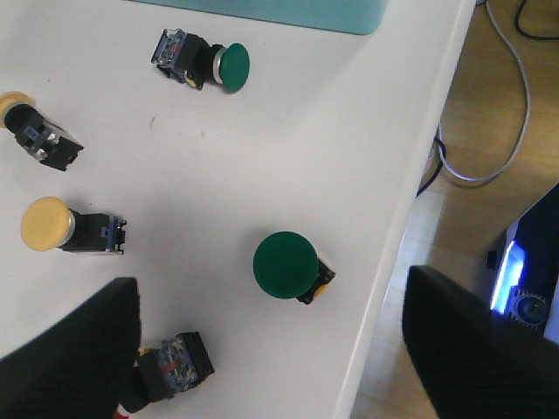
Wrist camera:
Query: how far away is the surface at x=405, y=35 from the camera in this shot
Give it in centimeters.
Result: About 33.9 centimeters
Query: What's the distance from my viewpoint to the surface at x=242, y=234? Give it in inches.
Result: About 13.1 inches
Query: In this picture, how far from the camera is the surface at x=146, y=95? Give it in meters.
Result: About 0.389 meters
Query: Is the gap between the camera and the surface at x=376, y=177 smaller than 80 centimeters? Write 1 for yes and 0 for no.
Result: 1
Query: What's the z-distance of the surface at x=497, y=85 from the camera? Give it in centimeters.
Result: About 109.4 centimeters
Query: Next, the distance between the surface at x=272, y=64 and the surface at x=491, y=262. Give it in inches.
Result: About 33.4 inches
